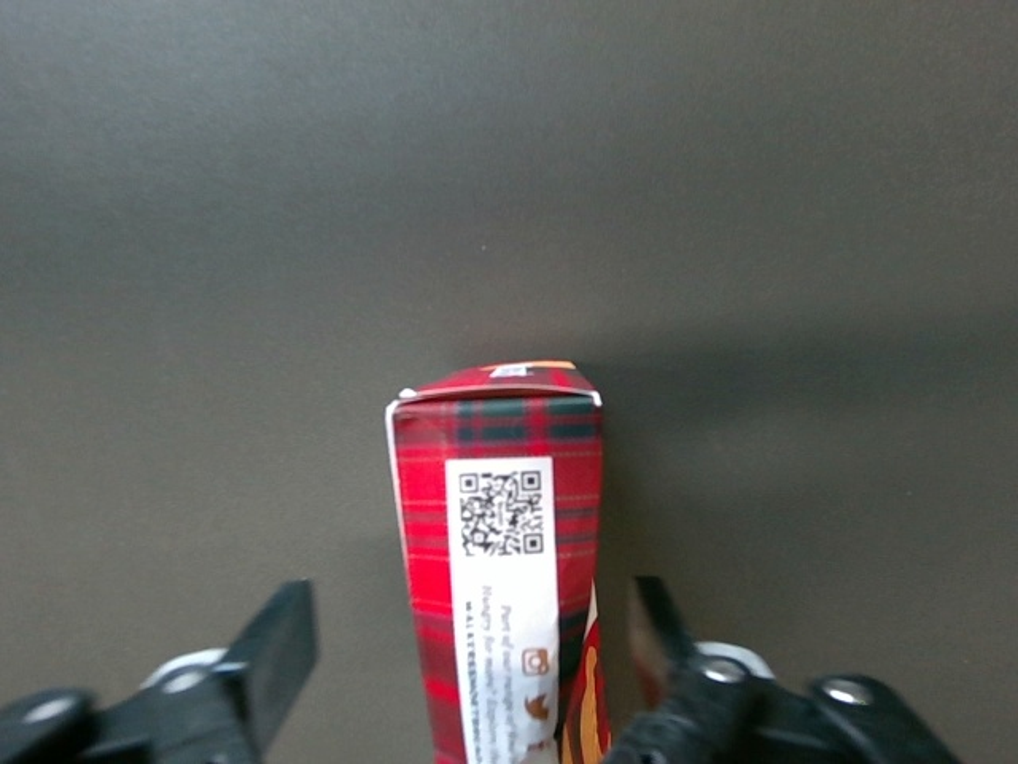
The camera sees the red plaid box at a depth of 12cm.
